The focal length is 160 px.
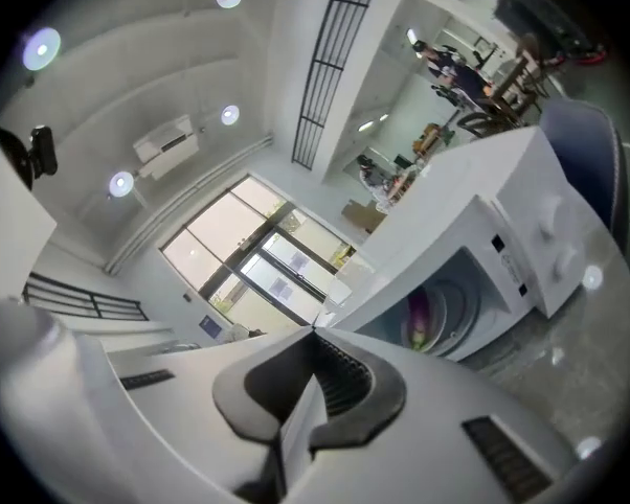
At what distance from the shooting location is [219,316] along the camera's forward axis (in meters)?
2.910

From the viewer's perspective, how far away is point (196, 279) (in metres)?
3.161

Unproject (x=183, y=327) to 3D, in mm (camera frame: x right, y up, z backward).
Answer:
(-2781, -1594, -2600)

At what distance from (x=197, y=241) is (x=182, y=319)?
186.4cm

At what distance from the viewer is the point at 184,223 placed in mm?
3429

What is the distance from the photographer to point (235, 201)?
393.0cm

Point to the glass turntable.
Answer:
(445, 313)

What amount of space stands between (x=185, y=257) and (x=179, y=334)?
1.764m

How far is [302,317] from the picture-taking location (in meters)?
3.440

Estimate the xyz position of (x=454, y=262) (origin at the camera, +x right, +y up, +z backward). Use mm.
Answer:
(344, -27, -313)

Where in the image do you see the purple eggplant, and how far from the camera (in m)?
(418, 321), 0.296 m

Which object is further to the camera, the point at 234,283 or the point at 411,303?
the point at 234,283

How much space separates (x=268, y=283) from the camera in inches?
138.73

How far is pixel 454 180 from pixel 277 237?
12.721ft

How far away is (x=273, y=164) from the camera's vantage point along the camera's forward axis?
13.951 feet

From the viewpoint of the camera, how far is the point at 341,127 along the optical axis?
2841 mm

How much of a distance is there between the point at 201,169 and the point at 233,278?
9.961ft

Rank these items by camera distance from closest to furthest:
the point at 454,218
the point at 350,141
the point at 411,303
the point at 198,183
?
the point at 454,218, the point at 411,303, the point at 198,183, the point at 350,141

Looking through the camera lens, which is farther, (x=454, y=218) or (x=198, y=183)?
(x=198, y=183)
